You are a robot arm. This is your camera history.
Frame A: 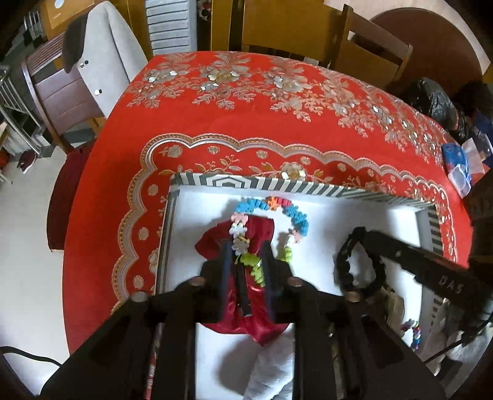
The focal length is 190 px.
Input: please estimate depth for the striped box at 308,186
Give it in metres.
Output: 0.150 m
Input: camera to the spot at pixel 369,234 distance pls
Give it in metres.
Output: 0.147 m
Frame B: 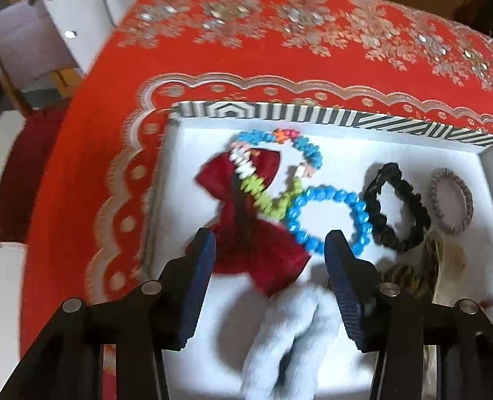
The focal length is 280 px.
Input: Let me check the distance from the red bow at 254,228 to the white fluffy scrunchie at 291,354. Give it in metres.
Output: 0.085 m
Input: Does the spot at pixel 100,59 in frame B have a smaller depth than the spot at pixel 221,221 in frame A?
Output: No
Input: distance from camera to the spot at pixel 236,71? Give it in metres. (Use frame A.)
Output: 0.256 m
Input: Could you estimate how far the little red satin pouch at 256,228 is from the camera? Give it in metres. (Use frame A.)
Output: 0.152 m
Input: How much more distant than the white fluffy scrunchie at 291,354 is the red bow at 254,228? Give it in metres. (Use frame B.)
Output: 0.052 m
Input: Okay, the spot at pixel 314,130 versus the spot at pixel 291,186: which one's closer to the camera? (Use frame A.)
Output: The spot at pixel 291,186
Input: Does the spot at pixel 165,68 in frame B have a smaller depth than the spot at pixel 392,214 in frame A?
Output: No
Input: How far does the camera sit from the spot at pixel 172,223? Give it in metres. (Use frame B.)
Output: 0.198 m
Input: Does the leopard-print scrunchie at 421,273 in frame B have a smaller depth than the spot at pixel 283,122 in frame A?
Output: Yes
